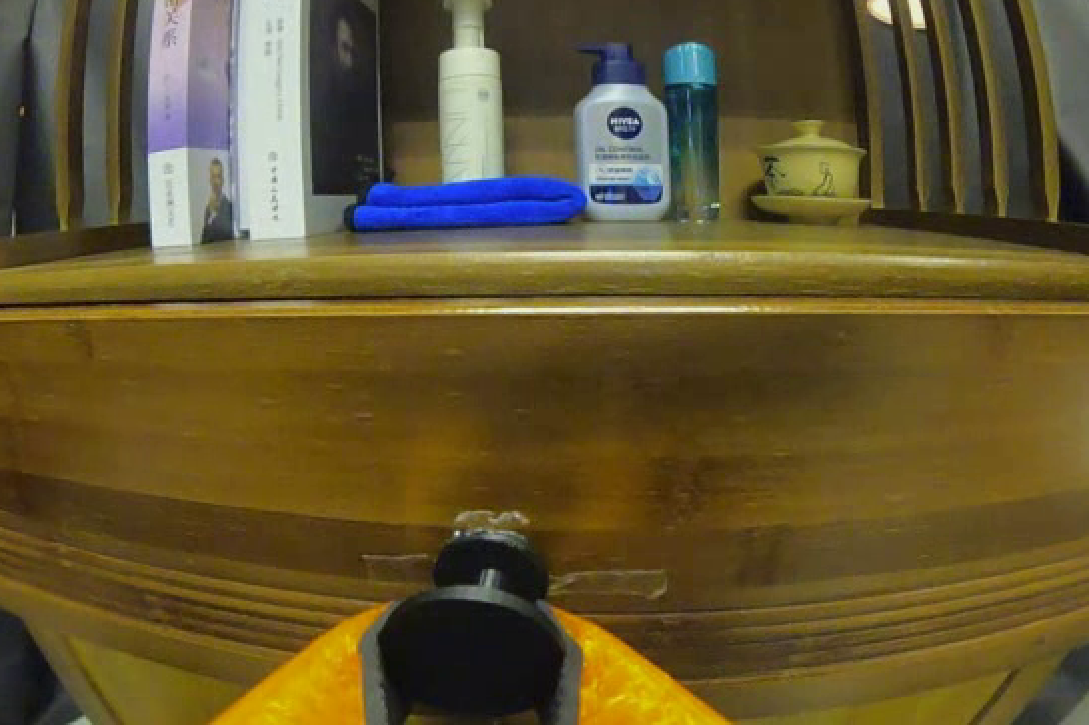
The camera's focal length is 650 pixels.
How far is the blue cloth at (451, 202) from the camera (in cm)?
37.5
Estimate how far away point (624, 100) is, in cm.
38.0
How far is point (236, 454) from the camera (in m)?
0.18
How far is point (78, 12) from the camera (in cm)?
28.5
